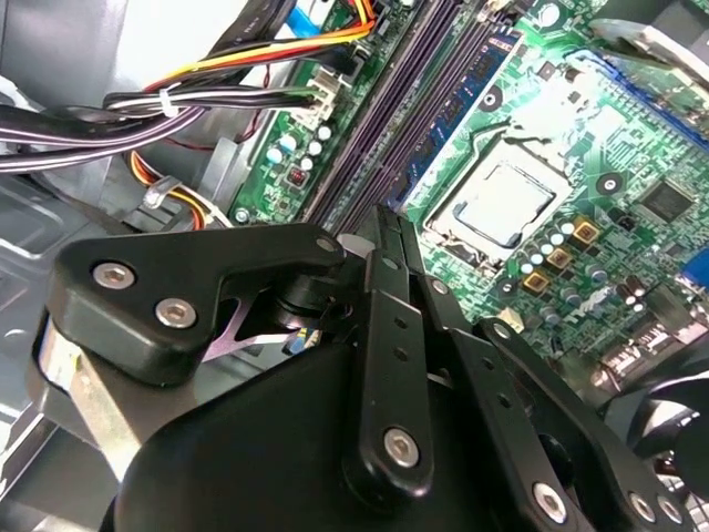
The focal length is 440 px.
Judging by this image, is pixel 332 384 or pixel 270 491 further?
pixel 332 384

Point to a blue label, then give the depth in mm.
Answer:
(464, 101), 199 mm

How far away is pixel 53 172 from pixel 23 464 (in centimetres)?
12.5

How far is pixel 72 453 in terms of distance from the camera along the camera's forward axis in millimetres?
207

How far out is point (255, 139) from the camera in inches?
9.00

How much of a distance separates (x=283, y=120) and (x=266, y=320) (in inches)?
5.13

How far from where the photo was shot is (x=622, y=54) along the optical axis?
15.6cm

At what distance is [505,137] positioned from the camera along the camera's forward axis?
0.206 meters

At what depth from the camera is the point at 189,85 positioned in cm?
15.8

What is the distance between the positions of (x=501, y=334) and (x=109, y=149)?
0.504ft

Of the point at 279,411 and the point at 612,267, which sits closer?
the point at 279,411

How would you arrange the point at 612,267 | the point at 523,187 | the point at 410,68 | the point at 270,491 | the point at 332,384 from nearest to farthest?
1. the point at 270,491
2. the point at 332,384
3. the point at 410,68
4. the point at 523,187
5. the point at 612,267

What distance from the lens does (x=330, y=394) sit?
7.8cm

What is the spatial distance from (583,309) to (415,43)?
0.579ft

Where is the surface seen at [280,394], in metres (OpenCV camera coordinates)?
(-0.012, 0.022, 0.073)

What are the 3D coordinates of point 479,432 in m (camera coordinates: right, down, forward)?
(0.023, 0.031, 0.079)

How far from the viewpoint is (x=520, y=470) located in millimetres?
70

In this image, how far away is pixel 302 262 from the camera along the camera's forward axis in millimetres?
109
